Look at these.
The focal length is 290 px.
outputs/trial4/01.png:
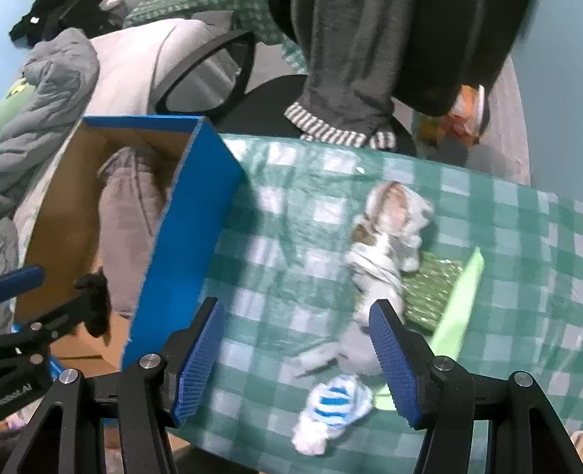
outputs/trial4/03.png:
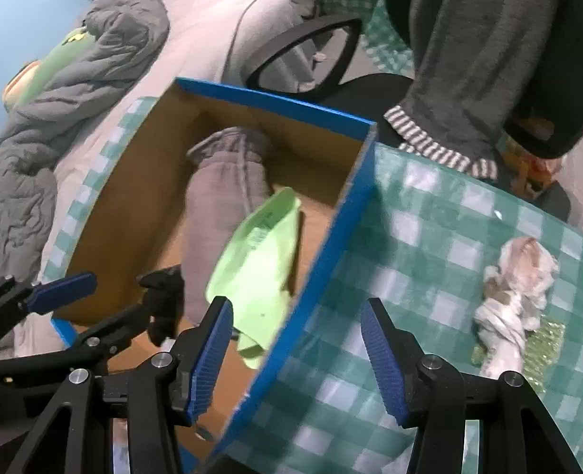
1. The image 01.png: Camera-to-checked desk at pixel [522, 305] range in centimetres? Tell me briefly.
Its depth is about 24.9 centimetres.
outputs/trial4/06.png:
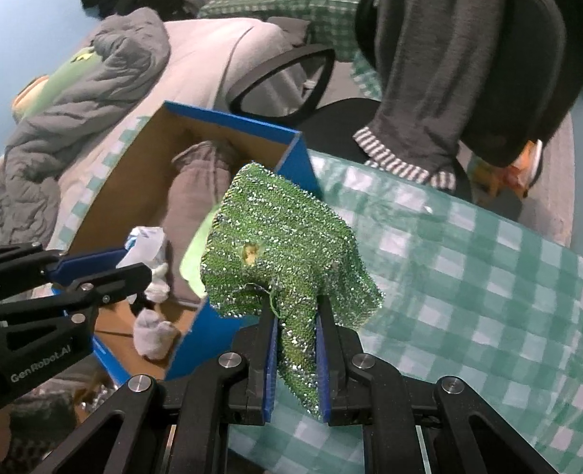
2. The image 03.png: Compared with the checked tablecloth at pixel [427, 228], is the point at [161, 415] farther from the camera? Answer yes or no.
No.
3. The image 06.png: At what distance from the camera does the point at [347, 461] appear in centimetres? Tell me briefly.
Somewhere near 25.4 centimetres.
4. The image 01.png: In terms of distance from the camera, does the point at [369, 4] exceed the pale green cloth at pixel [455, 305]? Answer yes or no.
Yes.
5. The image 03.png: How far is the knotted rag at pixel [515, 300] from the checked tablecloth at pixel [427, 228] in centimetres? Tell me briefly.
That's roughly 11.7 centimetres.
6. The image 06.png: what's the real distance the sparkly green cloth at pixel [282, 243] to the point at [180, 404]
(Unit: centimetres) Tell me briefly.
It comes to 7.6 centimetres.
